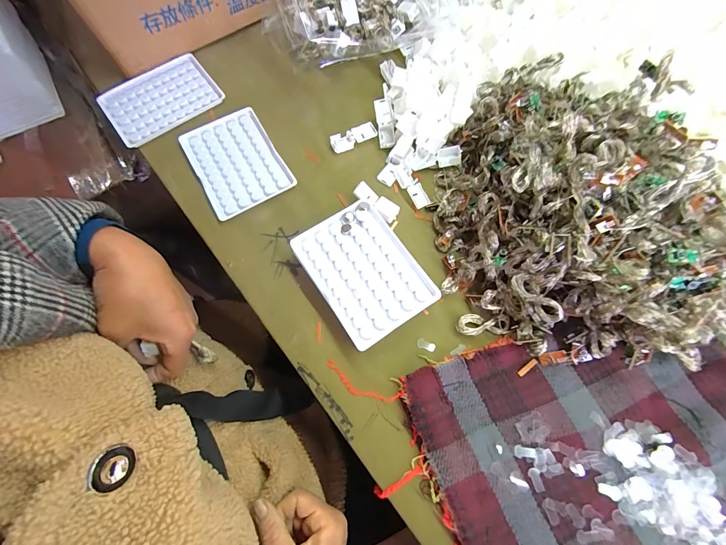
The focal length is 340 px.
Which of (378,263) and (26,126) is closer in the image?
(378,263)

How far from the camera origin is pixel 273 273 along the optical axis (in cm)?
36.1

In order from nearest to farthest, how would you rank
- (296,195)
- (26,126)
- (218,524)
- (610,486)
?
1. (218,524)
2. (610,486)
3. (296,195)
4. (26,126)

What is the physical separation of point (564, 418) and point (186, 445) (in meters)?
0.30

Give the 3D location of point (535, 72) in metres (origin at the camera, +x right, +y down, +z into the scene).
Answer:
(0.190, -0.220, 0.378)

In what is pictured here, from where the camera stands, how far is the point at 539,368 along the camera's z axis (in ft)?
1.04

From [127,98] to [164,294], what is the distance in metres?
0.29

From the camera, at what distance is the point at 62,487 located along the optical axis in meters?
0.16

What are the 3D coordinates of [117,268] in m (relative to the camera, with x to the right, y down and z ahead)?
(-0.196, -0.003, 0.273)

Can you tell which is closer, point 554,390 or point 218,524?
point 218,524

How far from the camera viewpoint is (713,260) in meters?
0.27

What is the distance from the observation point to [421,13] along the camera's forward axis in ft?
1.51

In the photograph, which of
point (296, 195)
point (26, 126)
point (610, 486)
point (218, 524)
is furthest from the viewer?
point (26, 126)

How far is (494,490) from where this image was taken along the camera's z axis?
28.4cm

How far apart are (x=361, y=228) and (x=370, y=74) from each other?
0.23 meters

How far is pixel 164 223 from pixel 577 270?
106.1 cm

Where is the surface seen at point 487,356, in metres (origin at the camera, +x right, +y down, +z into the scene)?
(0.117, 0.078, 0.322)

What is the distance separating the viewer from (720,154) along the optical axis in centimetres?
31.9

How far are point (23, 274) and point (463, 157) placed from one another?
1.304ft

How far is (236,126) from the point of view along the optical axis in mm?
412

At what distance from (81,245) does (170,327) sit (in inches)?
3.64

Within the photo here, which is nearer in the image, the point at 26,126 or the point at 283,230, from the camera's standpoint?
the point at 283,230

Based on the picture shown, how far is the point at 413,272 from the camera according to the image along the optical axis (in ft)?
1.11
